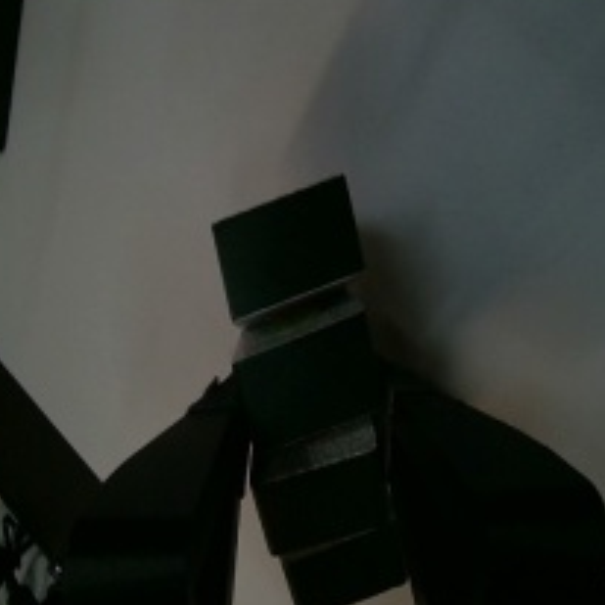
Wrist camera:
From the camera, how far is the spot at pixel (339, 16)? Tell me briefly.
The depth is 15.2 cm.
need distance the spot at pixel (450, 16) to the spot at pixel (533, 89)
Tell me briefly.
Just about 2.9 cm.
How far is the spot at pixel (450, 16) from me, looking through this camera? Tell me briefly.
About 13.9 cm from the camera.
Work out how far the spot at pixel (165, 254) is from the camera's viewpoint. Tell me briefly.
It's about 20.2 cm away.
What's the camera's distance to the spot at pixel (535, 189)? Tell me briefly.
It's about 13.8 cm away.
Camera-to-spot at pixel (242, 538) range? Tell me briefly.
About 20.5 cm.
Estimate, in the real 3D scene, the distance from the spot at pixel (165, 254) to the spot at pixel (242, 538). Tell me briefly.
I'd say 10.2 cm.
